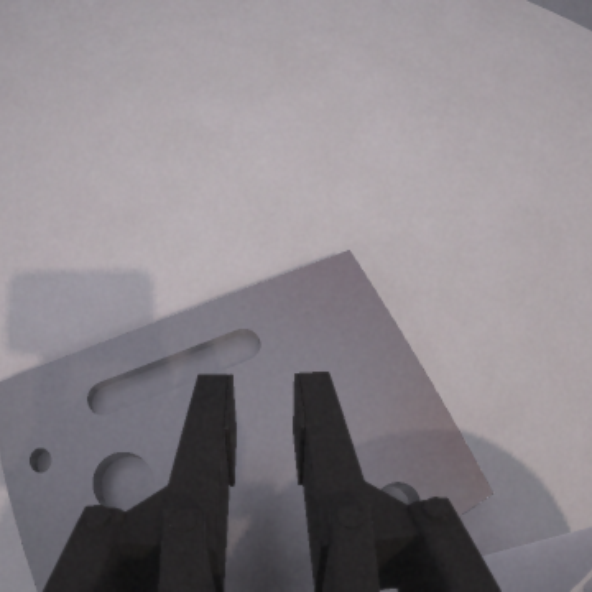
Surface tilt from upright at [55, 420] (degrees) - 90°
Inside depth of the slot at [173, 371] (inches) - 0.3 inches
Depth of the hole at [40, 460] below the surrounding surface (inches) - 0.3 inches
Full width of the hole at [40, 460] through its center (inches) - 0.5 inches
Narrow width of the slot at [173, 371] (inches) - 0.7 inches
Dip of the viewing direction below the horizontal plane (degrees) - 60°
